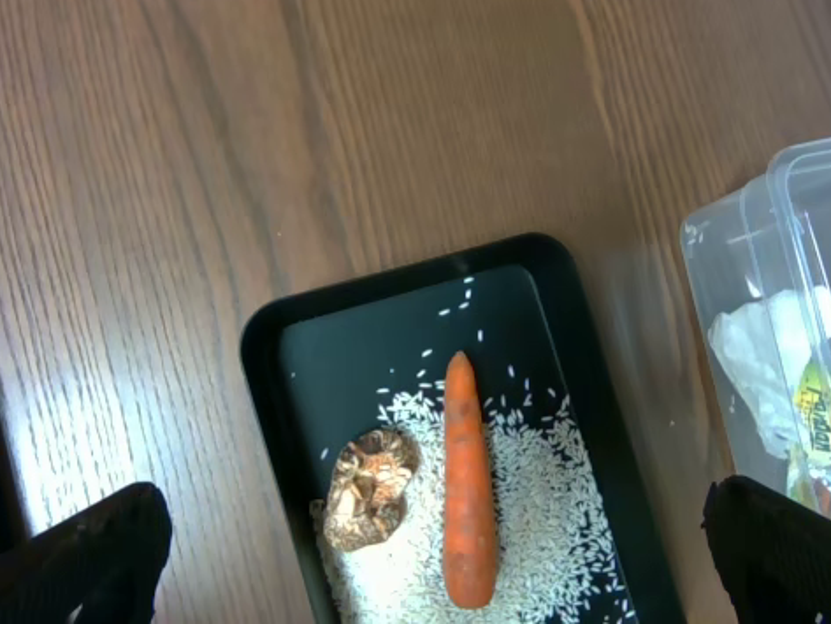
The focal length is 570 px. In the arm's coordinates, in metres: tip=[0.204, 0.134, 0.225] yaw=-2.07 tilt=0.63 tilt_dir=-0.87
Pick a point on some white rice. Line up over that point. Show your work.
White rice: at (554, 536)
Going straight down, the gripper lands at: (330, 420)
Error right in the image ≈ 0.134 m
Error up in the image ≈ -0.070 m
Image right, in the arm's axes = (cos(yaw), sin(yaw)) = (cos(-2.07), sin(-2.07)) = (-0.479, -0.878)
Image up, in the arm's axes = (-sin(yaw), cos(yaw)) = (0.878, -0.479)
Move = error right × image right + error up × image up = 0.134 × (-0.479, -0.878) + (-0.070) × (0.878, -0.479) = (-0.126, -0.084) m
Goal = tip + move = (0.204, 0.134) + (-0.126, -0.084) = (0.078, 0.050) m
Length of the move = √((-0.126)² + (-0.084)²) = 0.151 m
Lined up already (within 0.02 m)? 0.151 ≥ 0.02, so no
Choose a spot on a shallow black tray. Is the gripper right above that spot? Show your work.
Shallow black tray: at (343, 333)
Going straight down, the gripper lands at: (330, 420)
Error right in the image ≈ 0.006 m
Error up in the image ≈ 0.049 m
Image right, in the arm's axes = (cos(yaw), sin(yaw)) = (cos(-2.07), sin(-2.07)) = (-0.479, -0.878)
Image up, in the arm's axes = (-sin(yaw), cos(yaw)) = (0.878, -0.479)
Move = error right × image right + error up × image up = 0.006 × (-0.479, -0.878) + 0.049 × (0.878, -0.479) = (0.040, -0.029) m
Goal = tip + move = (0.204, 0.134) + (0.040, -0.029) = (0.244, 0.105) m
Length of the move = √(0.040² + (-0.029)²) = 0.049 m
Lined up (within 0.02 m)? 0.049 ≥ 0.02, so no
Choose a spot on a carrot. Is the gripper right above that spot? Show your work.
Carrot: at (468, 500)
Going straight down, the gripper lands at: (330, 420)
Error right in the image ≈ 0.073 m
Error up in the image ≈ -0.042 m
Image right, in the arm's axes = (cos(yaw), sin(yaw)) = (cos(-2.07), sin(-2.07)) = (-0.479, -0.878)
Image up, in the arm's axes = (-sin(yaw), cos(yaw)) = (0.878, -0.479)
Move = error right × image right + error up × image up = 0.073 × (-0.479, -0.878) + (-0.042) × (0.878, -0.479) = (-0.072, -0.044) m
Goal = tip + move = (0.204, 0.134) + (-0.072, -0.044) = (0.132, 0.090) m
Length of the move = √((-0.072)² + (-0.044)²) = 0.084 m
Lined up (within 0.02 m)? 0.084 ≥ 0.02, so no
